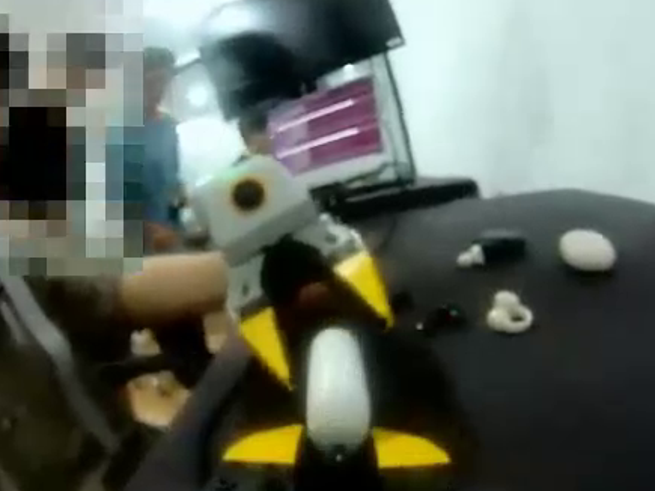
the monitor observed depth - 77.1cm
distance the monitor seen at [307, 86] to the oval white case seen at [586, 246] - 82.0cm
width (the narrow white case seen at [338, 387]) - 2.0cm
